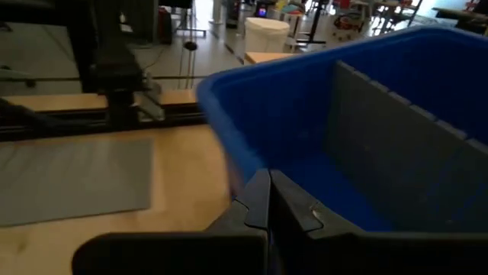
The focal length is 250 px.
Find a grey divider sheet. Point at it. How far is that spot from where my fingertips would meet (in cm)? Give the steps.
Where the fingertips would meet: at (270, 181), depth ≈ 10.9 cm
Grey divider sheet: at (393, 149), depth ≈ 31.0 cm
Forward = object depth - fingertip depth = 31.0 - 10.9 = 20.1 cm
Right of the fingertips ≈ 17.5 cm
Down from the fingertips ≈ -0.5 cm
Total distance = √(forward² + right² + down²) = √(20.1² + 17.5² + (-0.5)²) = 26.7 cm
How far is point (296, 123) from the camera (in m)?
0.402
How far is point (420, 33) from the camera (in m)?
0.413
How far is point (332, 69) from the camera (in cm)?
37.2
